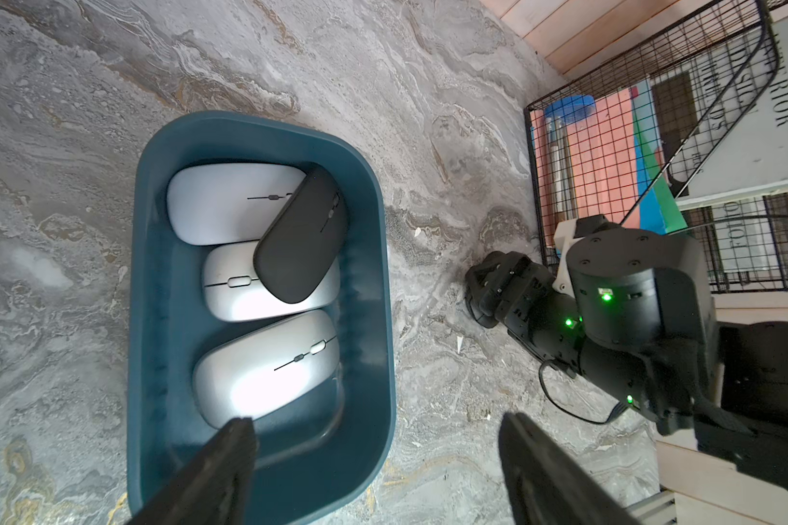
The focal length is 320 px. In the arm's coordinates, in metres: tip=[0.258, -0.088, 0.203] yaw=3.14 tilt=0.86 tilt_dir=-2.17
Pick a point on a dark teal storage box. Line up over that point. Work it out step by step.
Dark teal storage box: pixel (326, 437)
Going straight down, the gripper lands at: (250, 360)
Error right in the image ≈ 0.069 m
Error up in the image ≈ -0.065 m
Image right, in the arm's axes = (cos(yaw), sin(yaw)) = (cos(3.14), sin(3.14)) = (-1.000, 0.002)
Image up, in the arm's axes = (-sin(yaw), cos(yaw)) = (-0.002, -1.000)
Move = error right × image right + error up × image up = 0.069 × (-1.000, 0.002) + (-0.065) × (-0.002, -1.000) = (-0.069, 0.065) m
Goal = tip + move = (0.258, -0.088) + (-0.069, 0.065) = (0.189, -0.023) m
Distance to move = √((-0.069)² + 0.065²) = 0.095 m
Lined up before the move (within 0.02 m)? 0.095 ≥ 0.02, so no
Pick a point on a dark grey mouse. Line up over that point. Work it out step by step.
Dark grey mouse: pixel (300, 244)
Going straight down, the gripper lands at: (250, 360)
Error right in the image ≈ 0.022 m
Error up in the image ≈ 0.077 m
Image right, in the arm's axes = (cos(yaw), sin(yaw)) = (cos(3.14), sin(3.14)) = (-1.000, 0.002)
Image up, in the arm's axes = (-sin(yaw), cos(yaw)) = (-0.002, -1.000)
Move = error right × image right + error up × image up = 0.022 × (-1.000, 0.002) + 0.077 × (-0.002, -1.000) = (-0.022, -0.077) m
Goal = tip + move = (0.258, -0.088) + (-0.022, -0.077) = (0.236, -0.165) m
Distance to move = √((-0.022)² + (-0.077)²) = 0.080 m
Lined up before the move (within 0.02 m)? 0.080 ≥ 0.02, so no
